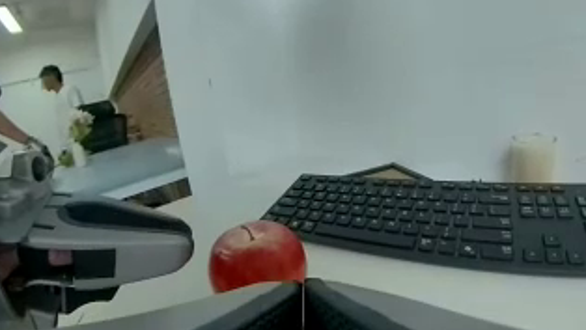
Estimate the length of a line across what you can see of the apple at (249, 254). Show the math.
Physical size ≈ 7.3 cm
Endpoints: (210, 260), (303, 248)
Apparent size = √((303 − 210)² + (260 − 248)²) = 94 px
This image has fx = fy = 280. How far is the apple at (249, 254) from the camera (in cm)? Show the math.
Depth = focal length × physical size ÷ apparent size = 280 × 7.3 ÷ 94 = 21.7 cm
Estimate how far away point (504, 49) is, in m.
0.321
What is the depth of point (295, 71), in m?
0.663
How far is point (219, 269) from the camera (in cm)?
19.9
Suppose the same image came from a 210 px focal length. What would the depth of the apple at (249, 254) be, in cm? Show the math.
Depth = focal length × physical size ÷ apparent size = 210 × 7.3 ÷ 94 = 16.3 cm
